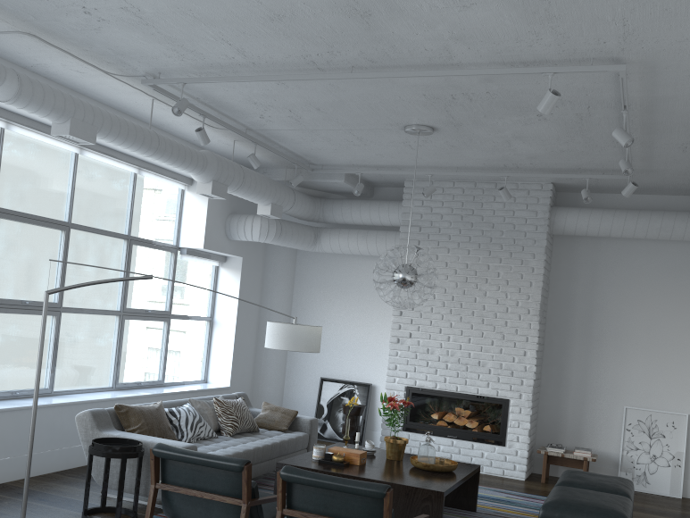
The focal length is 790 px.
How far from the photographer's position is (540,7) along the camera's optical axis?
4143 mm

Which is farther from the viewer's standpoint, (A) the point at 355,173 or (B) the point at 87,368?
(B) the point at 87,368

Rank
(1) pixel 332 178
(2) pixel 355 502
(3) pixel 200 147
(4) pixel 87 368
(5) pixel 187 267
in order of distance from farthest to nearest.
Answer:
(5) pixel 187 267
(4) pixel 87 368
(1) pixel 332 178
(3) pixel 200 147
(2) pixel 355 502

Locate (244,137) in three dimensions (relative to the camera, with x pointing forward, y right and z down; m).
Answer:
(7.85, -1.00, -1.20)

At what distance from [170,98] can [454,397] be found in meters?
4.60

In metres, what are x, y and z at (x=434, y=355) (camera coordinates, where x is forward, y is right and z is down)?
(8.96, 1.01, 1.09)

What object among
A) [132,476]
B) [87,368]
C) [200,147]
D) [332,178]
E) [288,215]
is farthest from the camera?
[87,368]

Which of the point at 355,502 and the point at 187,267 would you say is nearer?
the point at 355,502

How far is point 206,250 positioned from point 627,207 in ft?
15.5

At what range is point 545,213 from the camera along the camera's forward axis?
8.67 m

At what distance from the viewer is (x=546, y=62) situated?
16.3ft

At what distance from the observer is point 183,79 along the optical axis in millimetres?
5785

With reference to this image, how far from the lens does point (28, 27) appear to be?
511 cm

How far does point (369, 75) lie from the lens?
17.3ft

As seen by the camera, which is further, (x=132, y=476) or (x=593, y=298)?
(x=593, y=298)

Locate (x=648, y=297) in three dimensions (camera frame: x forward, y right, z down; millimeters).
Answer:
(8791, 3318, 429)

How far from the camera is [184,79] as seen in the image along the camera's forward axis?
5.78 meters

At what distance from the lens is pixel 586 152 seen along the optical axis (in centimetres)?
718

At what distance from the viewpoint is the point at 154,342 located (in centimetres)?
3902

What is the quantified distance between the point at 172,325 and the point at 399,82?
3751 centimetres

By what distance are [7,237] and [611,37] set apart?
19.9 metres

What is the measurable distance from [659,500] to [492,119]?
14.7 ft

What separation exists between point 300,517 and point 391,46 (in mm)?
2834
